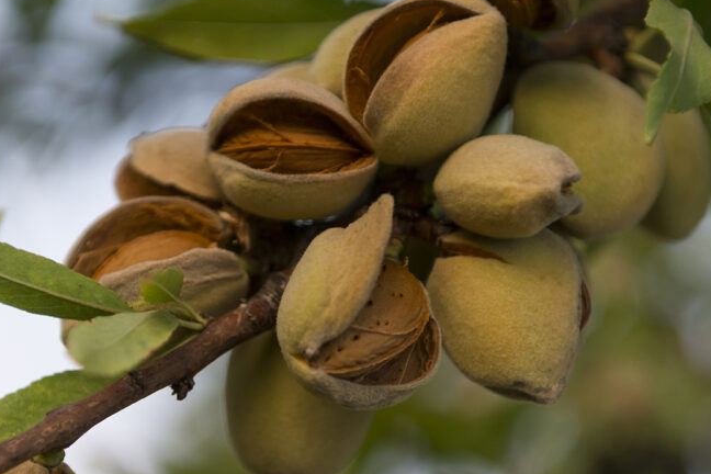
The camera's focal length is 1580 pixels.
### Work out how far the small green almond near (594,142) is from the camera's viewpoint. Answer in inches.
13.2

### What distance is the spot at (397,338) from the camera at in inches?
12.7

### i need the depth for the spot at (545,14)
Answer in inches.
13.8

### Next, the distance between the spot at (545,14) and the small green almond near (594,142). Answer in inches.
1.3

